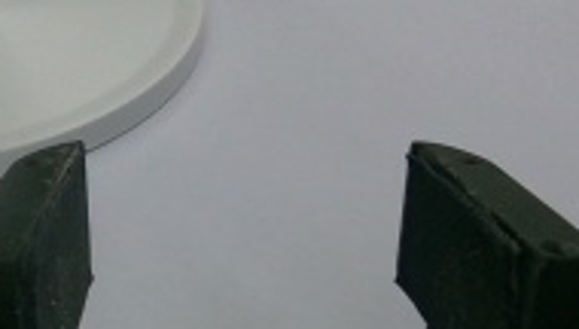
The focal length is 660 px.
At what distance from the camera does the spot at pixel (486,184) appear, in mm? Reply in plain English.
The spot at pixel (486,184) is at a depth of 92 millimeters.
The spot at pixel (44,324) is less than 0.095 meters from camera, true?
yes
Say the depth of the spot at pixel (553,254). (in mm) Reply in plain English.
From the viewpoint of this photo, the spot at pixel (553,254) is 77 millimeters away.
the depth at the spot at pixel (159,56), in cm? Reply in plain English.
The camera sees the spot at pixel (159,56) at a depth of 26.0 centimeters.
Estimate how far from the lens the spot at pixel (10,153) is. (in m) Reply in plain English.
In this image, the depth of the spot at pixel (10,153) is roughly 0.213 meters.
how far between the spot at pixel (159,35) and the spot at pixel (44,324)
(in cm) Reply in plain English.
From the spot at pixel (159,35) to the spot at pixel (44,324) it is 21.0 centimeters.
